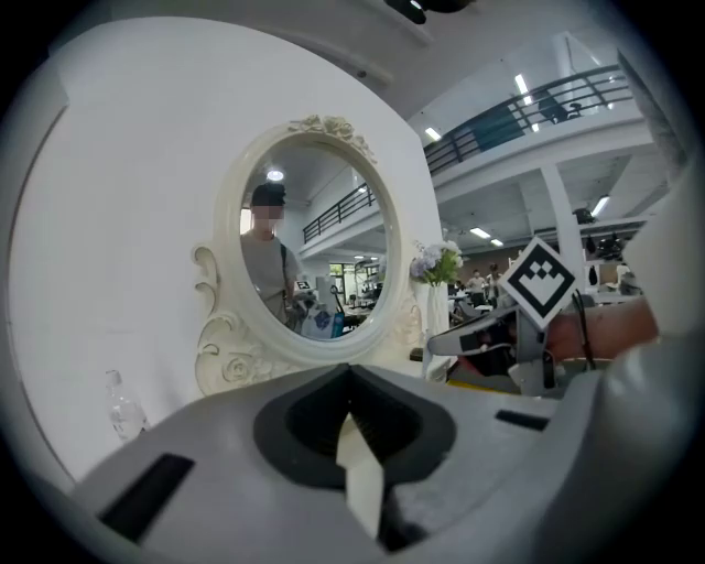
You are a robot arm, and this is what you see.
1. Give me the range from the camera to the surface at [349, 378]. Reply in plain English.
9.7 centimetres or so.
2. Compute the depth of the surface at [432, 165] in camera coordinates. Reply in plain English.
Maybe 261.0 centimetres.
3. How long would a straight line from the surface at [381, 334] to the surface at [349, 378] be? Reply in plain English.
About 37.9 centimetres.
4. Where along the depth axis is the surface at [478, 187], counting from the camera? Reply in plain English.
Roughly 191.1 centimetres.
